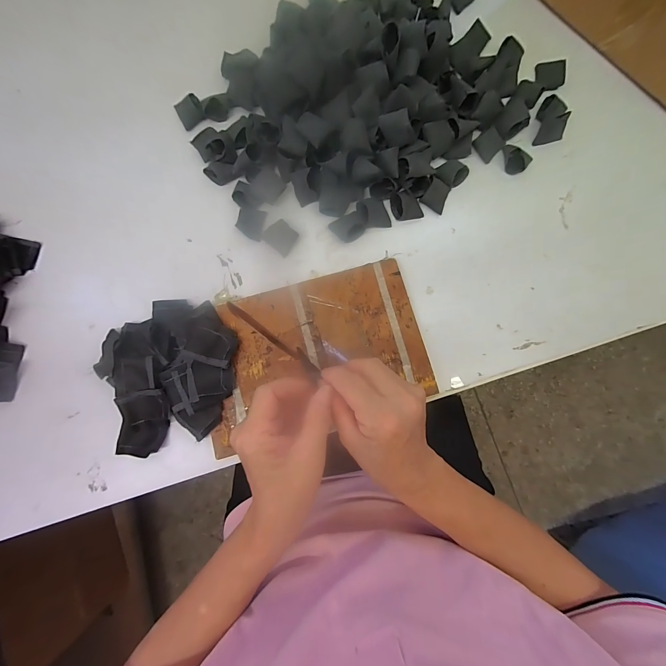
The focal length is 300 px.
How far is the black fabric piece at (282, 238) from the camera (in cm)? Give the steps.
Edges: (268, 226), (294, 247)
Real size ≈ 4.3 cm
Apparent size = √((294 - 268)² + (247 - 226)²) = 33 px
Depth = focal length · real size / apparent size = 300 · 4.3 / 33 = 39.1 cm
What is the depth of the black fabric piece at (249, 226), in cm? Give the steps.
Edges: (256, 208), (249, 239)
Real size ≈ 4.1 cm
Apparent size = √((256 - 249)² + (239 - 208)²) = 32 px
Depth = focal length · real size / apparent size = 300 · 4.1 / 32 = 38.4 cm
